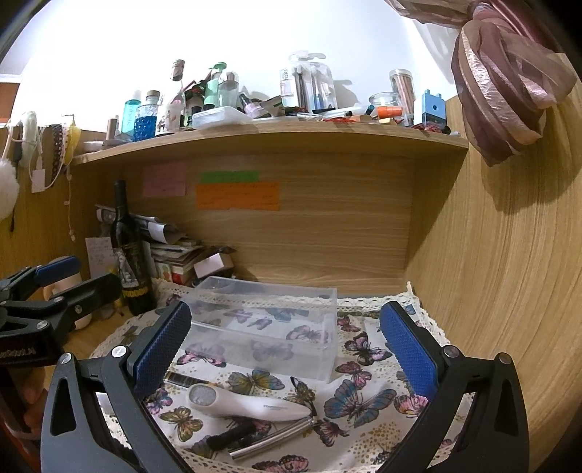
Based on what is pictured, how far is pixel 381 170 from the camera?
46.0cm

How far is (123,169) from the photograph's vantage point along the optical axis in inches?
19.87

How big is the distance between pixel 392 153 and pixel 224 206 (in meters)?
0.40

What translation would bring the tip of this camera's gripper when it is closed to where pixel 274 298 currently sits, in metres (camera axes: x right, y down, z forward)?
(-0.025, 0.089, 0.353)

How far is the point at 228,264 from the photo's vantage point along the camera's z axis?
1.675 ft

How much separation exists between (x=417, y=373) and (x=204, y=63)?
0.71m

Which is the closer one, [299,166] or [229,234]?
[299,166]

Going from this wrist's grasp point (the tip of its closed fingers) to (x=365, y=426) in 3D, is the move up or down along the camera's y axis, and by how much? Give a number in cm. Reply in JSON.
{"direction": "down", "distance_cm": 17.7}

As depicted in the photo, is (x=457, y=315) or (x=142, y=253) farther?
(x=142, y=253)

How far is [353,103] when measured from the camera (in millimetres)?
443

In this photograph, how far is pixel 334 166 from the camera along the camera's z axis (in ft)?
1.55

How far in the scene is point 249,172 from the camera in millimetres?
493

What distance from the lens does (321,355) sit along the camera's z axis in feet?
0.85

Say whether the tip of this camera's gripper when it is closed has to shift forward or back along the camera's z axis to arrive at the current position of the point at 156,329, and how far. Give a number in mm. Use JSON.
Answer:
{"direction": "back", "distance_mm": 53}

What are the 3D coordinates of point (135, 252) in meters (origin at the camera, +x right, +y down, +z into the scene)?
(-0.303, 0.022, 0.382)

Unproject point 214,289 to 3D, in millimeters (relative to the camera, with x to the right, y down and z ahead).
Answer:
(-151, 103, 456)

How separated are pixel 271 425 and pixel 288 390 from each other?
63 mm

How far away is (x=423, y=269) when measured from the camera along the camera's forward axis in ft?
1.32

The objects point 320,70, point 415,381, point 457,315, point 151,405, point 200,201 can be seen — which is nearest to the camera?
point 415,381

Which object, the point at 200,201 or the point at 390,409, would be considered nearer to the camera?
the point at 390,409

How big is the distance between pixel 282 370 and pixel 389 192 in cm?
42.9

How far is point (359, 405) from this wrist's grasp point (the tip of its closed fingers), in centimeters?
22.0

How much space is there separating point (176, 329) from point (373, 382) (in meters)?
0.29

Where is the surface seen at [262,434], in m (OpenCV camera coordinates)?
(-0.026, 0.220, 0.186)

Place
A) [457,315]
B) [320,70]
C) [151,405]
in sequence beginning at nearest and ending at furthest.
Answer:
[151,405] → [457,315] → [320,70]

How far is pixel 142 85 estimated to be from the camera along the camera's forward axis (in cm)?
45.6

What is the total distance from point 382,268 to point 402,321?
0.47 m
